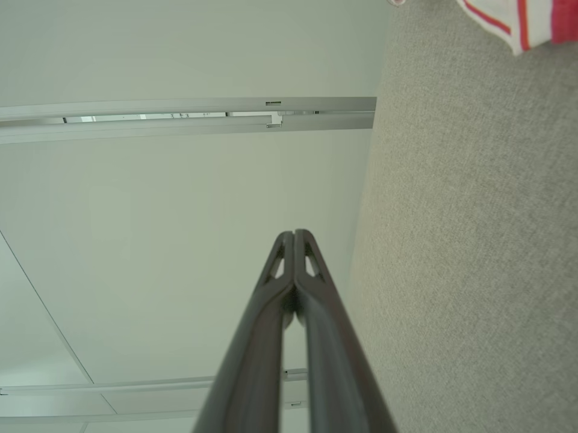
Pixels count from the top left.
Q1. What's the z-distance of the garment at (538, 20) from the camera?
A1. About 10.9 centimetres.

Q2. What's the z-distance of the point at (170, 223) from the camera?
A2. About 76.0 centimetres.

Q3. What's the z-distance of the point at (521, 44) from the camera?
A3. About 12.2 centimetres.

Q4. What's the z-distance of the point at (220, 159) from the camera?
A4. About 68.6 centimetres.

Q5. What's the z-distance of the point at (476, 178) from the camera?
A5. About 17.6 centimetres.

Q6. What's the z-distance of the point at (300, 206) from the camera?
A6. About 76.3 centimetres.

